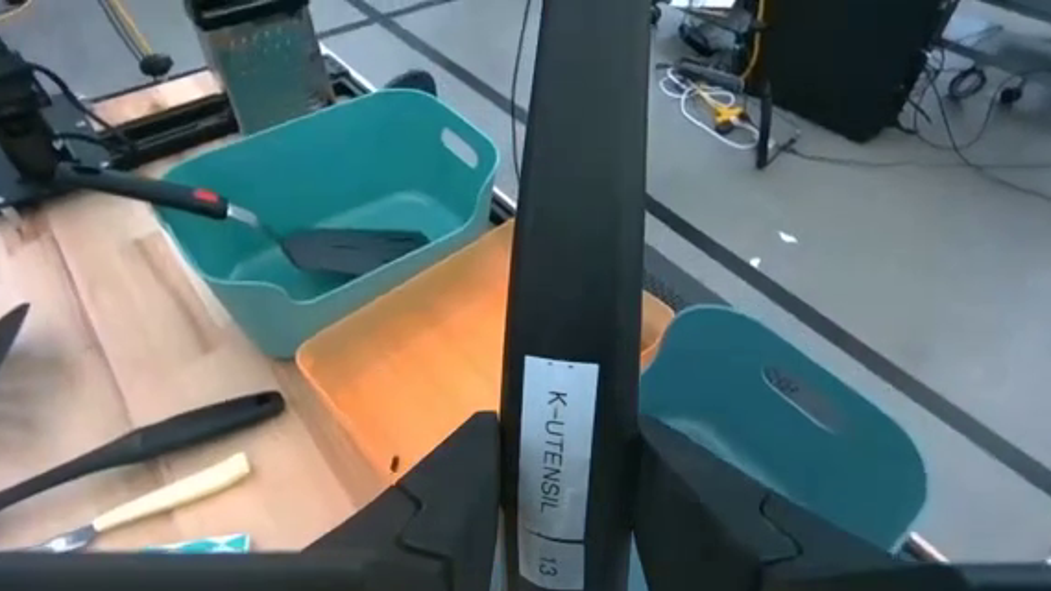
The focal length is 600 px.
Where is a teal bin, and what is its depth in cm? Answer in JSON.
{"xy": [381, 163], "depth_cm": 64.1}
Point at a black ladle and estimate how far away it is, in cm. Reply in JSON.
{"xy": [213, 422], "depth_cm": 47.2}
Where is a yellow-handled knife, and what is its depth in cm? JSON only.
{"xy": [224, 473], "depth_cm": 45.3}
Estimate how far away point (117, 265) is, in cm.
61.1
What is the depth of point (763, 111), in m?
2.17
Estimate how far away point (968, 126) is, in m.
2.31
